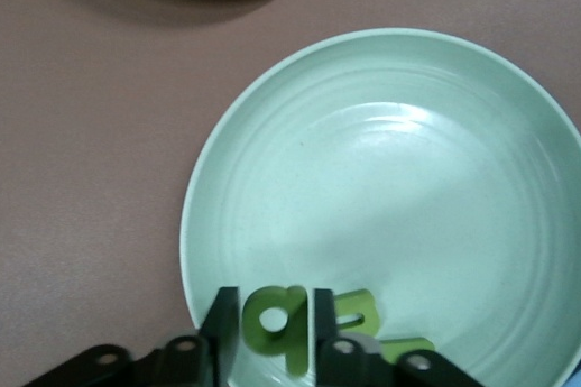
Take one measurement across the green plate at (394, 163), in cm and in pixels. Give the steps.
True span ≈ 13.6 cm
Edge pixels: (378, 308), (454, 37)
Apparent span = √((454 - 378)² + (308 - 37)²) = 281 px
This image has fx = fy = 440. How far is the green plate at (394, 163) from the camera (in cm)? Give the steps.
Depth = focal length · true span / apparent span = 440 · 13.6 / 281 = 21.3 cm
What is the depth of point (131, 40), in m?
0.222
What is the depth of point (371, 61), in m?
0.209
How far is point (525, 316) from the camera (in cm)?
21.3
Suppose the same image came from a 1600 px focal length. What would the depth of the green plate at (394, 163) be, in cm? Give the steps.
Depth = focal length · true span / apparent span = 1600 · 13.6 / 281 = 77.4 cm
